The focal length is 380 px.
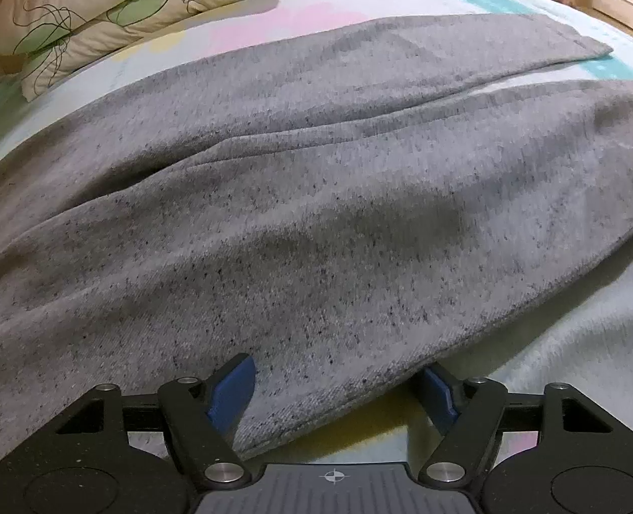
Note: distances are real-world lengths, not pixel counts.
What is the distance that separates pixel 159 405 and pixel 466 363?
123mm

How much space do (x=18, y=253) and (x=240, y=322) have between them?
174mm

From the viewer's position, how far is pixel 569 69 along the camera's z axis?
291 mm

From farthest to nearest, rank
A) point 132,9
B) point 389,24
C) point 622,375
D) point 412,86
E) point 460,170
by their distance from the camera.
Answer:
point 132,9 → point 389,24 → point 412,86 → point 460,170 → point 622,375

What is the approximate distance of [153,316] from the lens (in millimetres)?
163

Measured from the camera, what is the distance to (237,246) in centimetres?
17.7

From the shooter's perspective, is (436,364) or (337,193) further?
(337,193)

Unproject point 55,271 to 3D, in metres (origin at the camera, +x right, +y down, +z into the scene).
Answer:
(-0.161, 0.007, 0.191)

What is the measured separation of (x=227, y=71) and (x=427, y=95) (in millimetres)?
185

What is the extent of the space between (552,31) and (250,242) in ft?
1.521

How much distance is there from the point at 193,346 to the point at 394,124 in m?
0.186

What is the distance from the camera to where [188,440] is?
7.0 cm

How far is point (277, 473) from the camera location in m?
0.060

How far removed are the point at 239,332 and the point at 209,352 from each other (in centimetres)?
1.7

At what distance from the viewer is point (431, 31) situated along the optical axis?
340 millimetres

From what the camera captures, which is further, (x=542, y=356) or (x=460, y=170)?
(x=460, y=170)

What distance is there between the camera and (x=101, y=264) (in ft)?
0.630

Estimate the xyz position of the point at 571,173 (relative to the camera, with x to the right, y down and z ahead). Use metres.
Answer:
(0.167, -0.058, 0.202)

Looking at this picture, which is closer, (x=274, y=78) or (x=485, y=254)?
(x=485, y=254)

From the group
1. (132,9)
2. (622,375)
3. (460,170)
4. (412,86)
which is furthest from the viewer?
(132,9)

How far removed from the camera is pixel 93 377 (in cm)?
14.9

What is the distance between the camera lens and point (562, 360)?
0.460 ft

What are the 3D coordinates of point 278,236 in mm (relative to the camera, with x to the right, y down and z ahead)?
(-18, -10, 179)
